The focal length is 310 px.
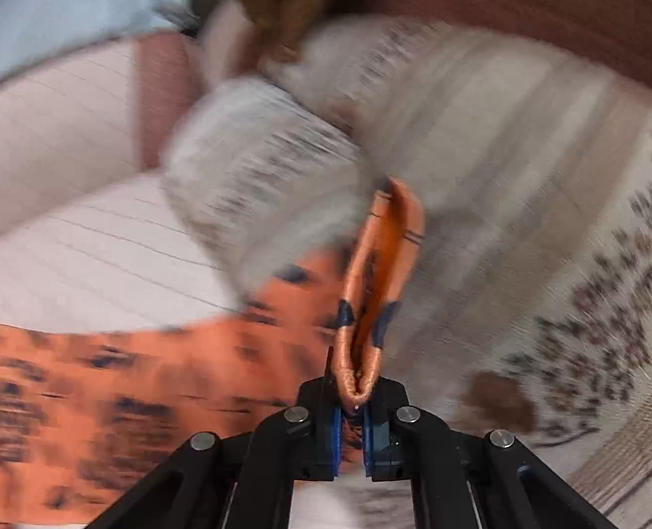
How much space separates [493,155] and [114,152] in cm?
46.1

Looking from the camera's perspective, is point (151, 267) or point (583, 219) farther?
point (151, 267)

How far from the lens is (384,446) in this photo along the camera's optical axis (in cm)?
7.2

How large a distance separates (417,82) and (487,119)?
0.076 m

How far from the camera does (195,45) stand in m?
0.401

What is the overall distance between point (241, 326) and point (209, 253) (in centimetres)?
10.2

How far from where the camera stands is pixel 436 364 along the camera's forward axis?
0.157 metres

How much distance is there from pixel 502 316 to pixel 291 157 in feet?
0.702

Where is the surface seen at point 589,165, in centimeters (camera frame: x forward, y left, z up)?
(10.8, -13.6, 5.3)

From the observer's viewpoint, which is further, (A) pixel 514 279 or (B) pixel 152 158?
(B) pixel 152 158

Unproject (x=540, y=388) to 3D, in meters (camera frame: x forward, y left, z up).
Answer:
(0.115, -0.106, -0.062)

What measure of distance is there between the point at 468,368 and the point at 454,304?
0.037 metres

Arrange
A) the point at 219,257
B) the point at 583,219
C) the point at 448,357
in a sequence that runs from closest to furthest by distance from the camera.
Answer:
1. the point at 583,219
2. the point at 448,357
3. the point at 219,257

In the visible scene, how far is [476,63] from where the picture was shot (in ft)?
0.551

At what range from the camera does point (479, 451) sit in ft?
0.208

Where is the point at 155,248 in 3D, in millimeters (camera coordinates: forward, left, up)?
(293, 184, 17)

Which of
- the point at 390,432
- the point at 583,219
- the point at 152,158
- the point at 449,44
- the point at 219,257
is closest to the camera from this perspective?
the point at 390,432

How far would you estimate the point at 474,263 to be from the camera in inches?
6.10

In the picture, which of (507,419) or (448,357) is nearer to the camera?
(507,419)

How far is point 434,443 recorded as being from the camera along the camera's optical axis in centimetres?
6.4

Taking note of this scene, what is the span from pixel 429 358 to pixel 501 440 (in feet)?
0.330

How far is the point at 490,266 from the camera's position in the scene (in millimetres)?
147

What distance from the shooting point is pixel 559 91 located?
0.402 ft
